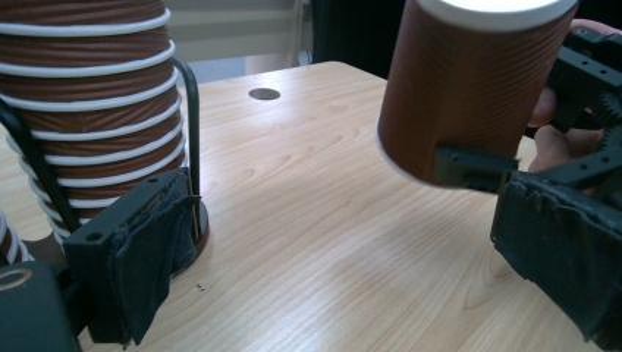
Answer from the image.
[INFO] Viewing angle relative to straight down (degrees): 55
